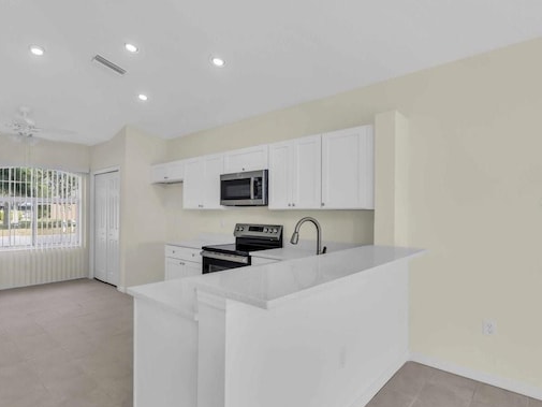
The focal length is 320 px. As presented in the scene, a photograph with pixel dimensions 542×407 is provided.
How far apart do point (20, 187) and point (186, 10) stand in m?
4.75

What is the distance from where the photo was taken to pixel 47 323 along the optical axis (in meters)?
3.68

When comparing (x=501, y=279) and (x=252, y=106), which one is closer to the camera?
(x=501, y=279)

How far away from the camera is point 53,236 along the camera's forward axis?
18.8ft

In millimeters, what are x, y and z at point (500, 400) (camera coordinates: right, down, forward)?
(1648, 1417, 2439)

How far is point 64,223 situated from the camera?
5907 mm

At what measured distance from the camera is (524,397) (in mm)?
2491

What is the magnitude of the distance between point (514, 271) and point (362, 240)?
122 centimetres

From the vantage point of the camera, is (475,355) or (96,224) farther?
(96,224)

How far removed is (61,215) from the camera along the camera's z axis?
5.85 meters

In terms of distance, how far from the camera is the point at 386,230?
2.92 metres

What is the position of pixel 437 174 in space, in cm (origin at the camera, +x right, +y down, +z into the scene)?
(145, -25, 293)

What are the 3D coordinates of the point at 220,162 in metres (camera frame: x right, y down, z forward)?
(-0.69, -0.55, 4.28)

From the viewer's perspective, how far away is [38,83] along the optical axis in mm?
3769

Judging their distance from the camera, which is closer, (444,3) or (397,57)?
(444,3)

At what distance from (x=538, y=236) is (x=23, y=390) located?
4.04m

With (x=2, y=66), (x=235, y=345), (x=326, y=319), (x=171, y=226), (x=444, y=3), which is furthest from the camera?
(x=171, y=226)

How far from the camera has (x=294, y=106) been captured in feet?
12.9

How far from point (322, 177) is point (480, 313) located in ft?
5.71

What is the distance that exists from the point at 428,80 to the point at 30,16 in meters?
3.63

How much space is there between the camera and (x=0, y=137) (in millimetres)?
5093

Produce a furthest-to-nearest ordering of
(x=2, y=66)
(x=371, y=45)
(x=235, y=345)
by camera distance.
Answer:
(x=2, y=66)
(x=371, y=45)
(x=235, y=345)

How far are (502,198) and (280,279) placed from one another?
2.22m
